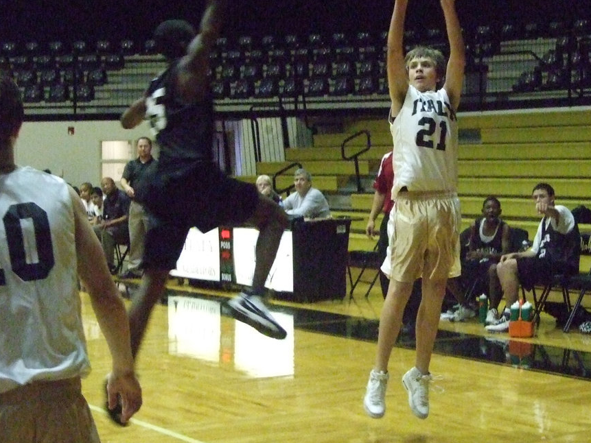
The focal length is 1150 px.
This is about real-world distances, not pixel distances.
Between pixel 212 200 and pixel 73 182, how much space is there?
18.6 metres

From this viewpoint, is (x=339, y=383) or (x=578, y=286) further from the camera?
(x=578, y=286)

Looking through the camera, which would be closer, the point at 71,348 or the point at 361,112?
the point at 71,348

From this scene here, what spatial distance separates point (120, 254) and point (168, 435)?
10.4 meters

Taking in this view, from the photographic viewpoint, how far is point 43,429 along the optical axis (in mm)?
2660

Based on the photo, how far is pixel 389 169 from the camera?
30.7 ft

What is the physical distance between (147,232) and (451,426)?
7.18ft

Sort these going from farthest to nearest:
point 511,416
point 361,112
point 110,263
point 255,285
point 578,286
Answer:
point 361,112, point 110,263, point 578,286, point 511,416, point 255,285

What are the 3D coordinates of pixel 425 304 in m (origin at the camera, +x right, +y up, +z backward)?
(0.67, -0.43, -5.92)

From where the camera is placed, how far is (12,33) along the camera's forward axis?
72.2ft

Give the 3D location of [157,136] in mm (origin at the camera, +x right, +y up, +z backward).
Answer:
(-553, 343, -4631)

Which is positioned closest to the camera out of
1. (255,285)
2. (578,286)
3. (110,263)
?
(255,285)

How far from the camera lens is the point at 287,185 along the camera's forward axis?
17.5 meters

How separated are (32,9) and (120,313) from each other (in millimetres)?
20055

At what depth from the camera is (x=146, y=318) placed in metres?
4.55

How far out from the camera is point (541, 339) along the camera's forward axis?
373 inches

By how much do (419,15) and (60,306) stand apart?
17.4m

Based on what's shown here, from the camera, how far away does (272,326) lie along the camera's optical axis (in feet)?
15.9

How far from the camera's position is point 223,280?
1335cm

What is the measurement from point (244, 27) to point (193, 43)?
16.6 meters

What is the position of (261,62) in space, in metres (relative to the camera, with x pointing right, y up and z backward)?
(-0.56, 2.66, -19.21)

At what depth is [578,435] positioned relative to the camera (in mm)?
5735
